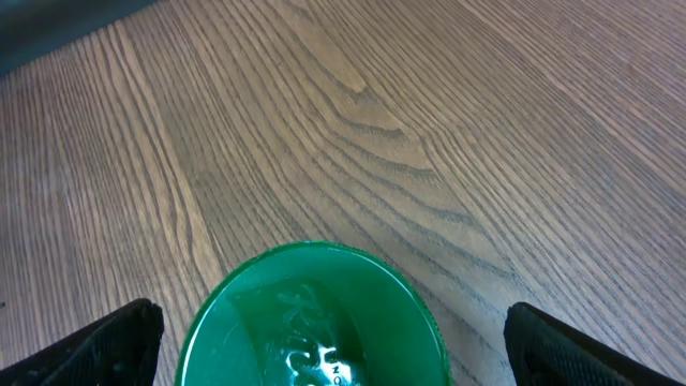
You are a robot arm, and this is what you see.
What depth does the camera see point <337, 128> at, in inches?

8.0 inches

Tell me if point <470, 256> is farther away than point <42, 78>.

No

What distance is point <240, 63> from the camera at, in inches?

9.2 inches

